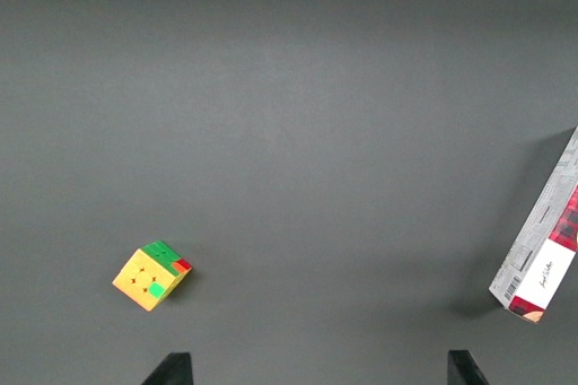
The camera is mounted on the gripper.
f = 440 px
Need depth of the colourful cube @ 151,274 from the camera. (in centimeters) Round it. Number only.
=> 53
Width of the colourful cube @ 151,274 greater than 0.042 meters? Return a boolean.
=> True
